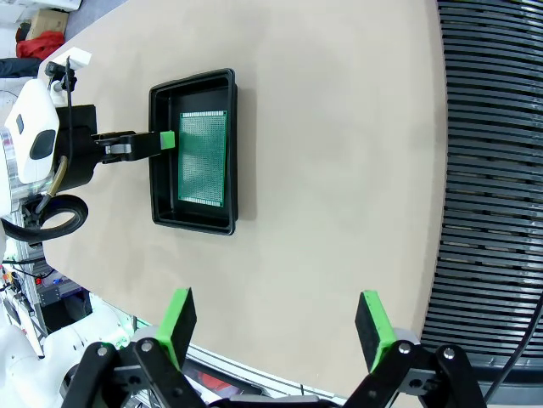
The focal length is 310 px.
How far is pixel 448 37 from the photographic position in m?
0.211

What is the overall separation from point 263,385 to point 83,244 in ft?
1.632

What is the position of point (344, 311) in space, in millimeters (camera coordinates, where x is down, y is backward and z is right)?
(113, -327, 84)

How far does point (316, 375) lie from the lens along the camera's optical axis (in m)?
0.358

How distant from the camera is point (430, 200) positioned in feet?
0.875

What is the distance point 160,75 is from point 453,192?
16.02 inches

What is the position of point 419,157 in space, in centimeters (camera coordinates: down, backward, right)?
(-5.2, -26.5, 14.2)

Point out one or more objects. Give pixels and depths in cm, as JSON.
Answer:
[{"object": "long black ribbed rack", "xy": [492, 169], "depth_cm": 21.5}]

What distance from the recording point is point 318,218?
1.065ft

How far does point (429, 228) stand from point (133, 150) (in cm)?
32.1

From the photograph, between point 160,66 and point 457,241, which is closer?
point 457,241

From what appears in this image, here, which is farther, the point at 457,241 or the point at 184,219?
the point at 184,219

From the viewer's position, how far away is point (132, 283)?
50.7 cm

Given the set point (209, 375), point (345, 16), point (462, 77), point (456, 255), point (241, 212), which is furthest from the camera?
point (209, 375)

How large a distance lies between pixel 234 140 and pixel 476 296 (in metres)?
0.301

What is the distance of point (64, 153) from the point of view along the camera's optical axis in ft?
0.828

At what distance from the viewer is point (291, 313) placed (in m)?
0.359

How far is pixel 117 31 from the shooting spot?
17.12 inches
